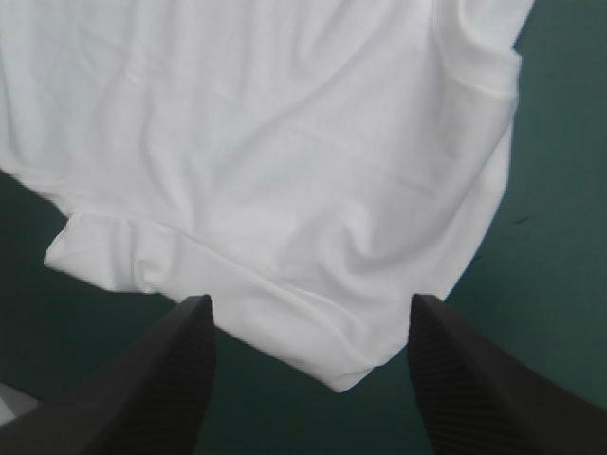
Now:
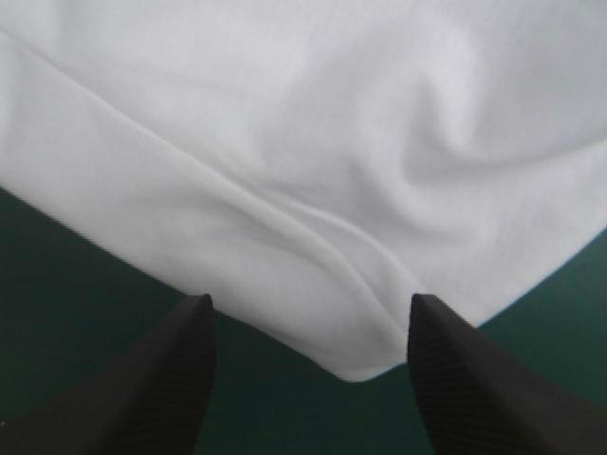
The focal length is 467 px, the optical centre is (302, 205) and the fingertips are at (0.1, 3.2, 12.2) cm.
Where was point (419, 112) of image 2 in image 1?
[347, 240]
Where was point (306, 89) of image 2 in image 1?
[296, 233]
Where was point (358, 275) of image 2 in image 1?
[335, 326]
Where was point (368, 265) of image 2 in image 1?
[340, 321]
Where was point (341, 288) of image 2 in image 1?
[328, 334]
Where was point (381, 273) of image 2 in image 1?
[347, 325]
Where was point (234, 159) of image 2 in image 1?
[268, 269]
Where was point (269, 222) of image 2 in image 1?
[286, 300]
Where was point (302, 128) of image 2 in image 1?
[295, 251]
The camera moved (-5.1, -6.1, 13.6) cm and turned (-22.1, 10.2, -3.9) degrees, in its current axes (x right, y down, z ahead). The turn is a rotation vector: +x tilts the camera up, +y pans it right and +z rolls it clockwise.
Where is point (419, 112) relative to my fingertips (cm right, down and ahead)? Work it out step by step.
Same point in image 1: (347, 240)
Lens distortion: small
Corrected for the turn = (347, 240) rotated by (22.1, -10.2, 3.9) degrees = (267, 55)
Shift in x = 267 − 419 = -152 px
Pixels from centre = 267 − 302 = -35 px
Depth = (focal length × move right − pixels from centre × move ahead) / shift = (467 × (-5.1) − (-35) × 13.6) / (-152) = (-2381.7 − (-476)) / (-152) = -1905.7 / (-152) = 12.5 cm
Right of the camera = (x − centre x) × depth / focal length = (419 − 302) × 12.5 / 467 = 3.1 cm
Down from the camera = (y − centre y) × depth / focal length = (112 − 205) × 12.5 / 467 = -2.5 cm
From the fingertips = (right, down, depth) − fingertips = (3.1, -2.5, 12.5) − (0.1, 3.2, 12.2) = (3.0, -5.7, 0.3) cm
Is that point where the fingertips would close? no
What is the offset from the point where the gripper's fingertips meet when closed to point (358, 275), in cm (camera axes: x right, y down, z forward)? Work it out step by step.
Same point in image 1: (335, 326)
Lens distortion: small
Corrected for the turn = (335, 326) rotated by (22.1, -10.2, 3.9) degrees = (249, 142)
Shift in y = 142 − 275 = -133 px
Pixels from centre = 142 − 205 = -63 px
Depth = (focal length × move down − pixels from centre × move ahead) / shift = (467 × (-6.1) − (-63) × 13.6) / (-133) = (-2848.7 − (-856.8)) / (-133) = -1991.9 / (-133) = 15.0 cm
Right of the camera = (x − centre x) × depth / focal length = (358 − 302) × 15.0 / 467 = 1.8 cm
Down from the camera = (y − centre y) × depth / focal length = (275 − 205) × 15.0 / 467 = 2.2 cm
From the fingertips = (right, down, depth) − fingertips = (1.8, 2.2, 15.0) − (0.1, 3.2, 12.2) = (1.7, -1.0, 2.8) cm
Is that point where the fingertips would close? no
